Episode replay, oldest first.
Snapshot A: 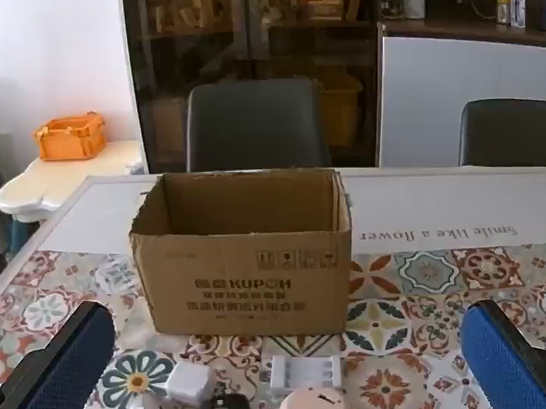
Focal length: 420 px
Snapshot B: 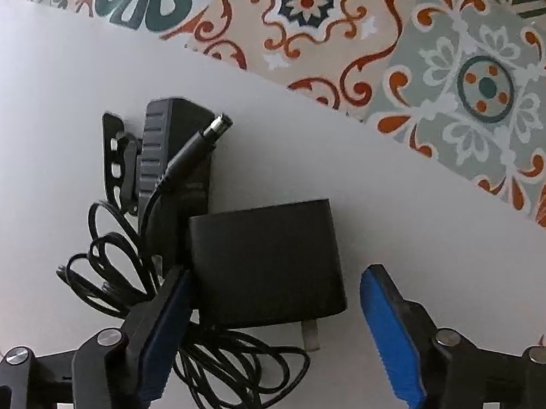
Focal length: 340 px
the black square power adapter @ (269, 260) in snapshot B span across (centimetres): 5.0
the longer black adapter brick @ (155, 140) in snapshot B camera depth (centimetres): 12.1
